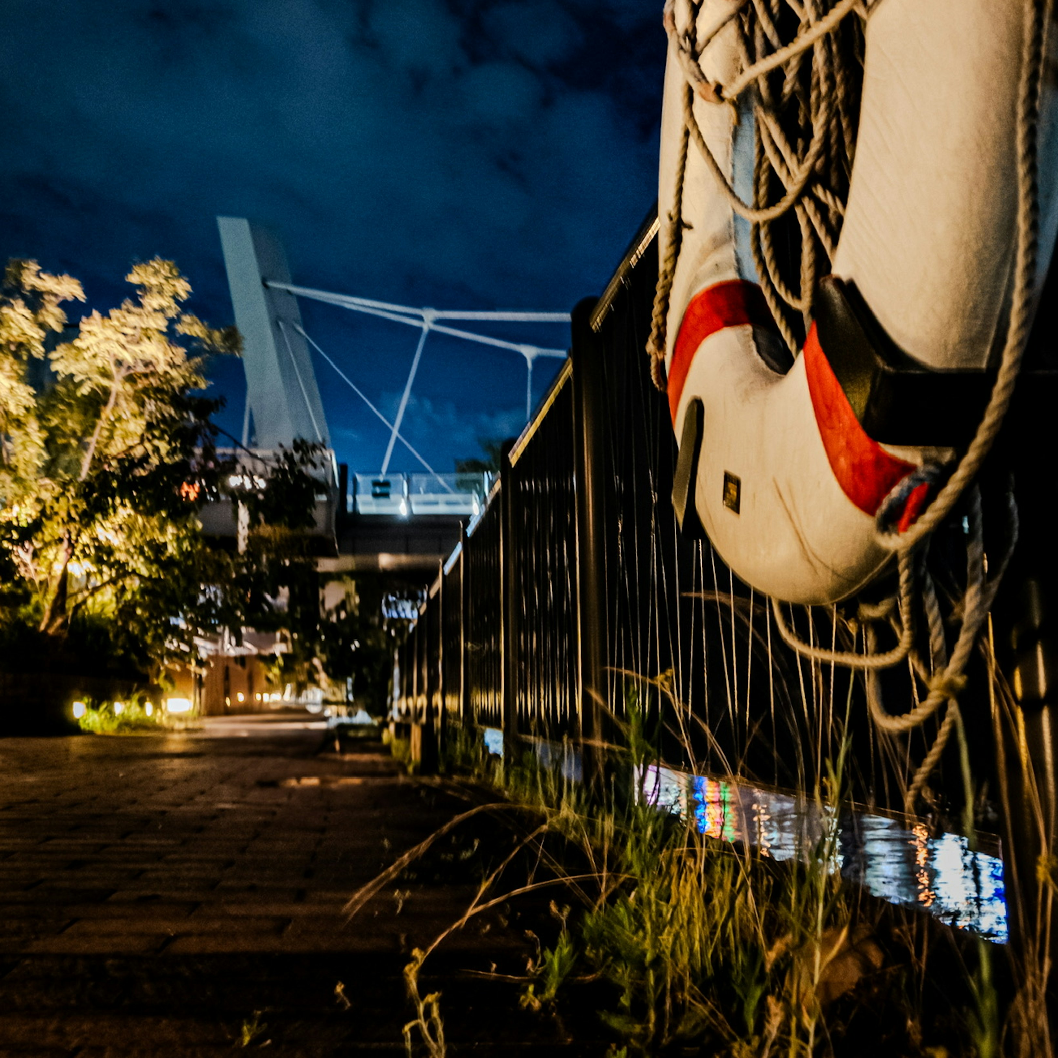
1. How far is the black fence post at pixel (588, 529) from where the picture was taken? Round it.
2.9 metres
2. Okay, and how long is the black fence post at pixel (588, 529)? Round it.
1.1 metres
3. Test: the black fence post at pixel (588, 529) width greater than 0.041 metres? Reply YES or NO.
YES
